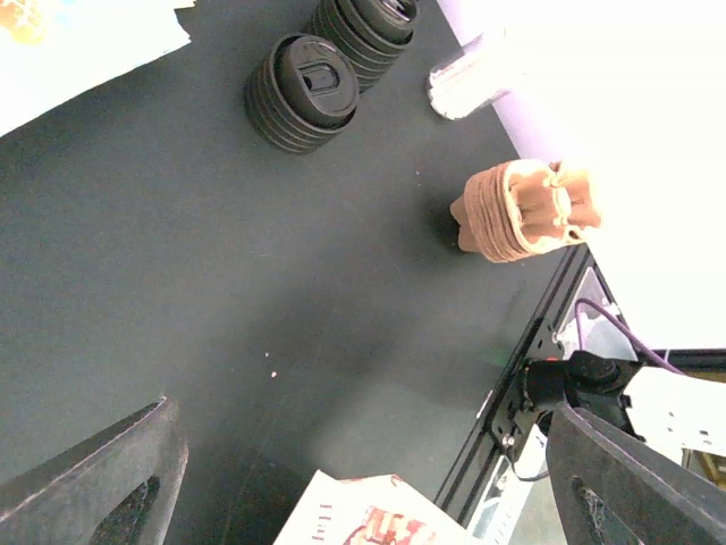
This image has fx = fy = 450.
Prompt: How much distance separates the camera from the spot at pixel (x=680, y=303)?
Response: approximately 28.9 inches

Prompt: Which is at a greater distance from the camera, the spot at pixel (x=195, y=526) or the spot at pixel (x=28, y=35)?
Response: the spot at pixel (x=195, y=526)

Prompt: How far do you reckon the spot at pixel (x=368, y=416) is from the spot at pixel (x=680, y=303)?
Response: approximately 24.2 inches

Prompt: Tell me whether the spot at pixel (x=445, y=368) is closer to the camera than the spot at pixel (x=11, y=337).
Response: no

Prompt: In three-dimensional space, how far apart are the spot at pixel (x=445, y=368) and the spot at pixel (x=653, y=270)?
Response: approximately 18.1 inches

Prompt: From where this photo was taken, how far away is the spot at pixel (x=368, y=416)?
Response: approximately 16.6 inches

Prompt: How far does the camera sit from the spot at pixel (x=653, y=270)?
Response: approximately 28.5 inches

Prompt: What's the straight distance from the spot at pixel (x=195, y=526) over to the spot at pixel (x=11, y=337)?
Response: approximately 6.9 inches

